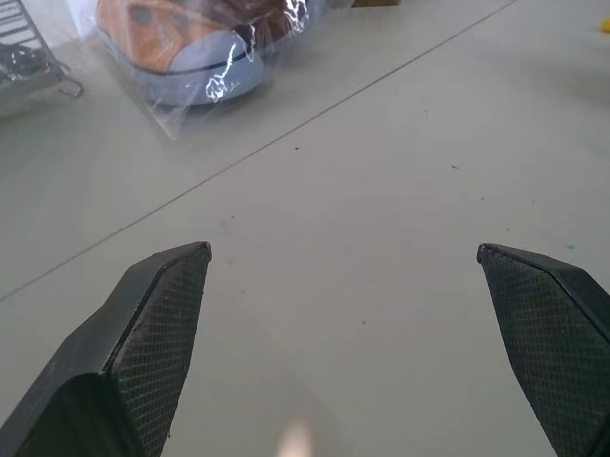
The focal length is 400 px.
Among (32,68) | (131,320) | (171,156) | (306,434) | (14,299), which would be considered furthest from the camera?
(32,68)

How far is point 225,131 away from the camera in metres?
0.354

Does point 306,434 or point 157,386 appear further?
point 306,434

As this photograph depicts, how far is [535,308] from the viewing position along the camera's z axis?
79 mm

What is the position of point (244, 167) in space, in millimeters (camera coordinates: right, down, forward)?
(-48, -48, 312)

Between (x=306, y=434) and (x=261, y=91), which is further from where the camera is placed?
(x=261, y=91)

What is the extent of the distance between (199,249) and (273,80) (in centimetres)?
35.5

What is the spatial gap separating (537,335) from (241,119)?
12.96 inches

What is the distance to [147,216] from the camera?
0.930ft

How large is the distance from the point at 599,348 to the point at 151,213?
27.4cm

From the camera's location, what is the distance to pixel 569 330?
0.225 ft

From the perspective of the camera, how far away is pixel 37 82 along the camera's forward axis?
1.449 ft

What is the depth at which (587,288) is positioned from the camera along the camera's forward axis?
7.0 cm

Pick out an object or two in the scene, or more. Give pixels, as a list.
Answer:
- clear plastic bag [190,34]

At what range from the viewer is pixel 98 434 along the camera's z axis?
0.058m

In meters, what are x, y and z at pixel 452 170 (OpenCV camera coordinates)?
(0.106, -0.042, 0.281)

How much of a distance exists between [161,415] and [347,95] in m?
0.350

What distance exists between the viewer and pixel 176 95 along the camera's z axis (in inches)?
14.43
